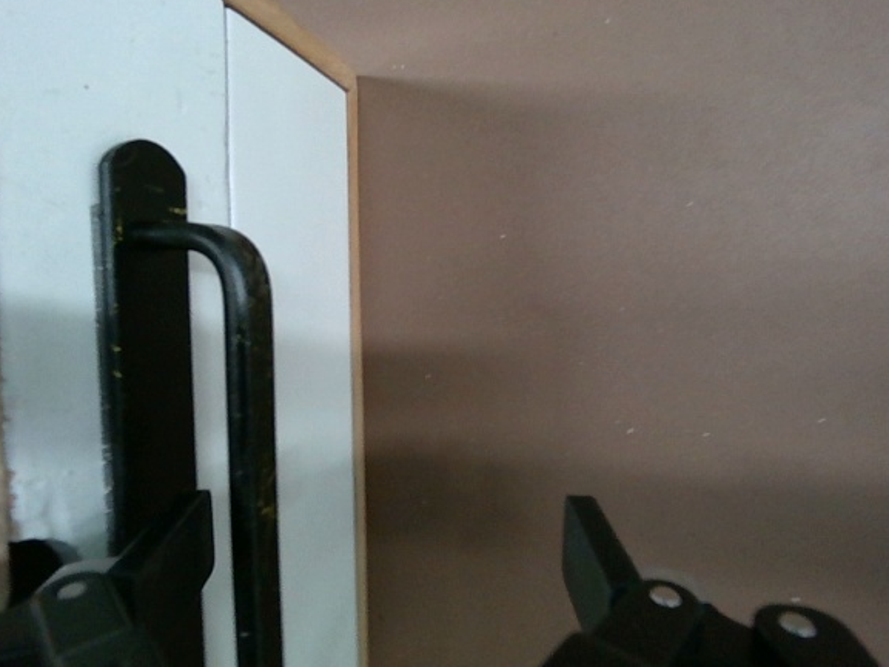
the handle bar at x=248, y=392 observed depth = 140 millimeters.
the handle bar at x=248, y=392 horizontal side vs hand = Left.
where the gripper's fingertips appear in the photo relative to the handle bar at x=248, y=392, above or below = Below.
